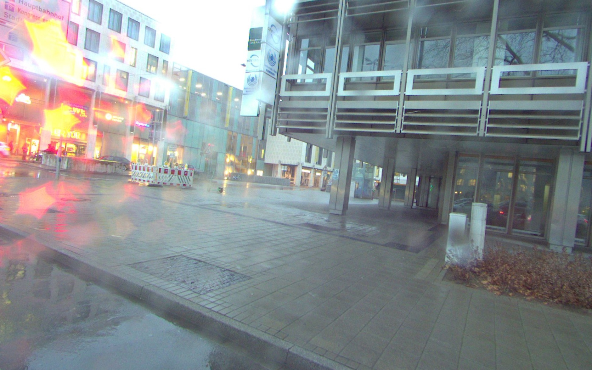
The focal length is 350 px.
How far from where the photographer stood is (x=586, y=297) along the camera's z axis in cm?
562

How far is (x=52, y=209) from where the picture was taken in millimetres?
8609

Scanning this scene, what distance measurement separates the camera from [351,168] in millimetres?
14385

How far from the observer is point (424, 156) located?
57.9ft

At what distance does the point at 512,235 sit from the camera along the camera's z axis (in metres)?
13.5

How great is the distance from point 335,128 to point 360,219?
3.54 metres

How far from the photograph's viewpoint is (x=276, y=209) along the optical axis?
13.9 metres

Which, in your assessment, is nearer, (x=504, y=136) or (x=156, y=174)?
(x=504, y=136)

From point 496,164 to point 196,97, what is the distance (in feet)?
181

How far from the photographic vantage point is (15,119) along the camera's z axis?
4116 cm

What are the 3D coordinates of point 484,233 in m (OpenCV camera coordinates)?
(3.89, 0.97, 7.21)

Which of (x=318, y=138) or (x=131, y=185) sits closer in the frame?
(x=318, y=138)

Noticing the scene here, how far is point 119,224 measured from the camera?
7.61 meters

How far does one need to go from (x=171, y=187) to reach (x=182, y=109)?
43.7m

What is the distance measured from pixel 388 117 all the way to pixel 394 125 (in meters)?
0.39

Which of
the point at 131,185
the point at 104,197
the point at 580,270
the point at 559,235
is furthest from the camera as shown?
the point at 131,185

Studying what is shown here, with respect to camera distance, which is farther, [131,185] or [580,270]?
[131,185]

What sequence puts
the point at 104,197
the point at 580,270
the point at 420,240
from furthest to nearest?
1. the point at 104,197
2. the point at 420,240
3. the point at 580,270

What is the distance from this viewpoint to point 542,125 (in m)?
9.89

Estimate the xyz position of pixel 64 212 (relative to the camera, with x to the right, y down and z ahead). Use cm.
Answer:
(-551, 64, 837)

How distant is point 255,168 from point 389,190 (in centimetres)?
5932

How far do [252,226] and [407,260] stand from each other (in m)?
3.96

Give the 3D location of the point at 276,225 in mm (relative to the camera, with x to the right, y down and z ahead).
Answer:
(-525, 1089, 9706)
